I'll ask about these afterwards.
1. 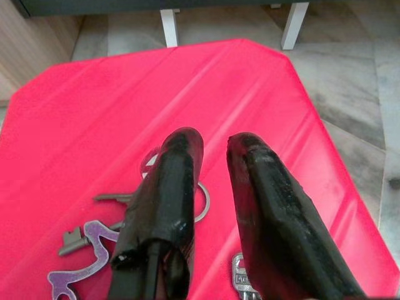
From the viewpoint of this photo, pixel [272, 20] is 0.945 m away.
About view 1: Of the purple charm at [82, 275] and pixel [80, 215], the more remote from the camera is pixel [80, 215].
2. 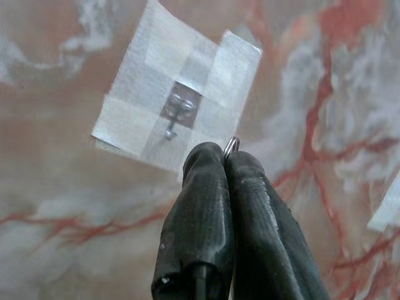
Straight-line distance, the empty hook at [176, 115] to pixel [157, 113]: 0.013 m.
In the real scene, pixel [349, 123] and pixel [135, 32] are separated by 0.201 m, point to point.
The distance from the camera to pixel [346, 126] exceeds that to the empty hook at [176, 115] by 0.052 m.
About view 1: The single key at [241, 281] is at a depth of 0.137 m.
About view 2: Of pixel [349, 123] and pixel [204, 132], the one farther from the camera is pixel [349, 123].
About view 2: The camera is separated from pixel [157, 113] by 0.174 m.
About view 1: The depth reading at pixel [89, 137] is 0.204 m.
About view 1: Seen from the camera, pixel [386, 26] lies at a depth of 0.917 m.
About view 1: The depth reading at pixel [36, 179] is 0.186 m.
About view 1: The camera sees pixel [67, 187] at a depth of 0.182 m.
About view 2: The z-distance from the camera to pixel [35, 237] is 0.174 m.
